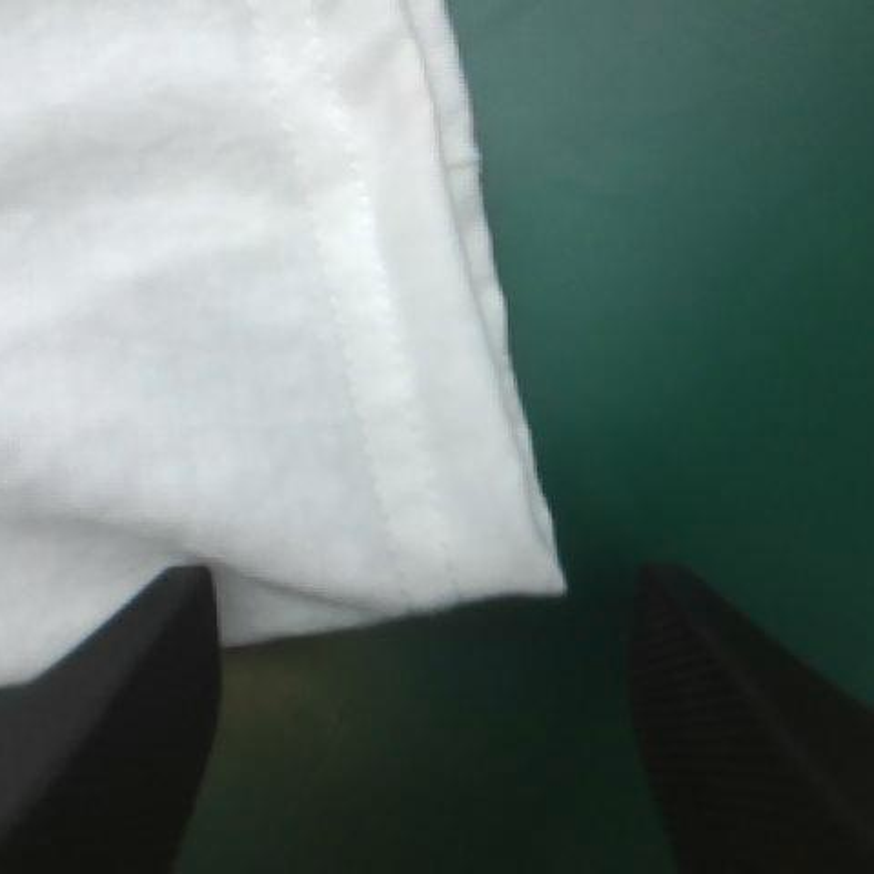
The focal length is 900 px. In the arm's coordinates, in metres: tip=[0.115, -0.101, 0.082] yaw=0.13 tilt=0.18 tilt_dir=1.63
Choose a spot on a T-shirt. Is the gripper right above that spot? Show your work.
T-shirt: at (122, 310)
Going straight down, the gripper lands at: (433, 620)
Gap right in the picture ≈ -0.037 m
Gap up in the picture ≈ 0.044 m
Picture right, in the arm's axes = (cos(yaw), sin(yaw)) = (cos(0.13), sin(0.13)) = (0.992, 0.130)
Picture up, in the arm's axes = (-sin(yaw), cos(yaw)) = (-0.130, 0.992)
Move = gap right × picture right + gap up × picture up = -0.037 × (0.992, 0.130) + 0.044 × (-0.130, 0.992) = (-0.042, 0.039) m
Goal = tip + move = (0.115, -0.101) + (-0.042, 0.039) = (0.073, -0.062) m
Length of the move = √((-0.042)² + 0.039²) = 0.057 m
Lined up (within 0.02 m)? 0.057 ≥ 0.02, so no
